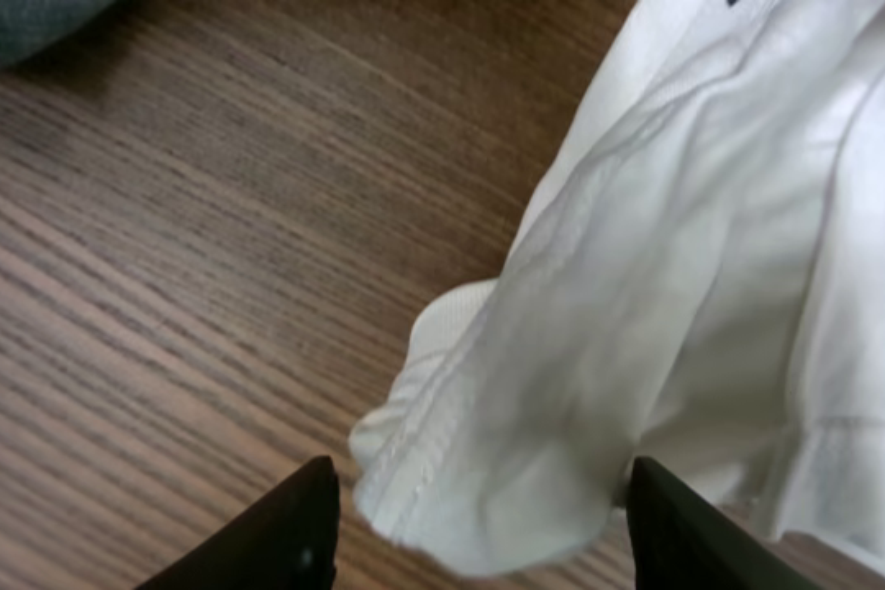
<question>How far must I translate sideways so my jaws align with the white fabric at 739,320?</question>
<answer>5.5 centimeters right</answer>
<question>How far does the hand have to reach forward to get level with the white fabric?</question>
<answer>about 2.9 centimeters</answer>
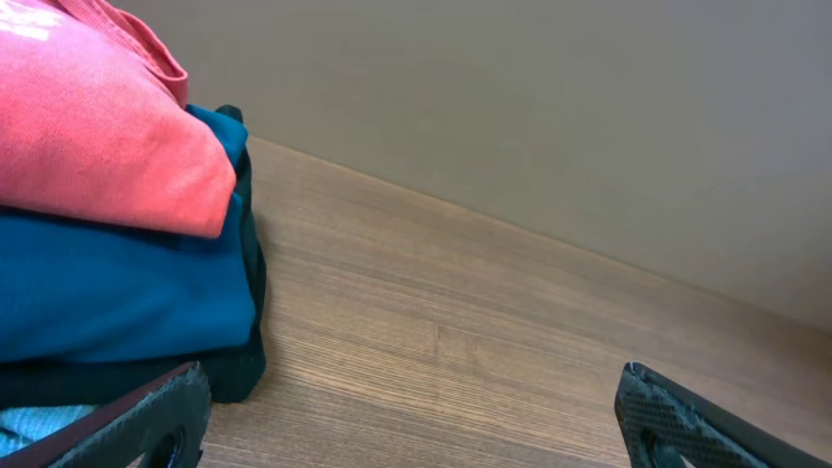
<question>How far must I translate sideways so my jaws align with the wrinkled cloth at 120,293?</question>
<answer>13.0 centimeters left</answer>
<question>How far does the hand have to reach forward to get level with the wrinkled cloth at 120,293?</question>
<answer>about 8.3 centimeters</answer>
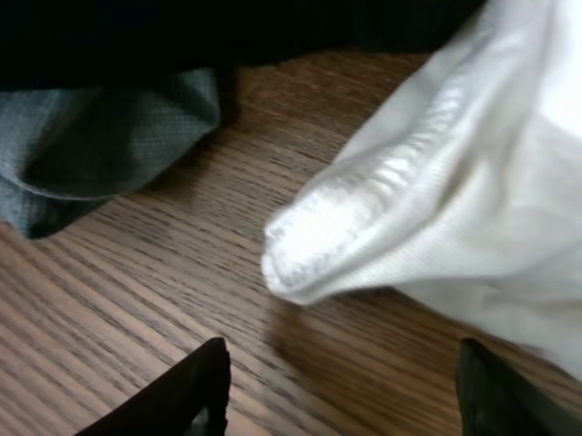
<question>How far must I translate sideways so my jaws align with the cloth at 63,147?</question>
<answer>5.9 centimeters left</answer>
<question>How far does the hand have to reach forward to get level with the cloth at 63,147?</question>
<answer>about 1.0 centimeters</answer>
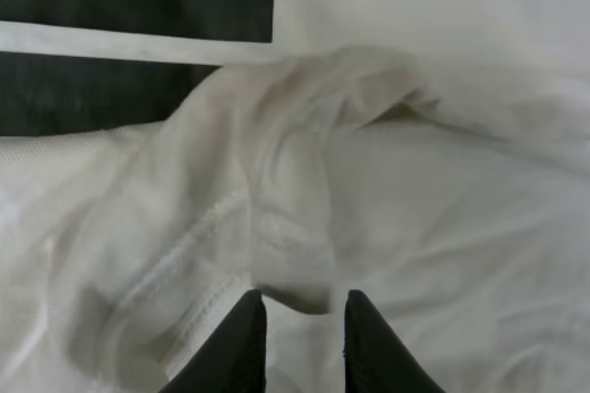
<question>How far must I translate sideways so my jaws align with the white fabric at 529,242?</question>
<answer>8.1 centimeters right</answer>
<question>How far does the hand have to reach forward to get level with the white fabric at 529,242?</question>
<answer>about 5.5 centimeters</answer>
